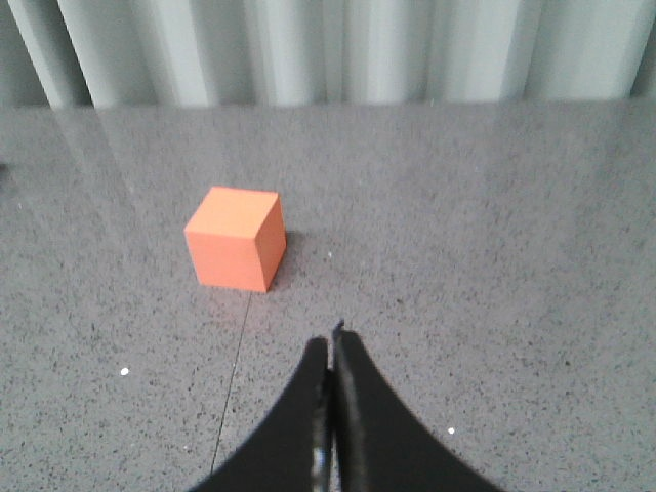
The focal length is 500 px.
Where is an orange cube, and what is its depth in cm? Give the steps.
Location: (236, 230)
Endpoints: (230, 287), (240, 189)
Size in pixels = √((240 − 230)² + (287 − 189)²) = 99 px
Real size ≈ 8.3 cm
Distance from the camera = focal length × real size / size in pixels = 500 × 8.3 / 99 = 41.9 cm
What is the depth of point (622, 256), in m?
0.44
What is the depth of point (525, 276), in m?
0.43
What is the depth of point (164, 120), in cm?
66.7
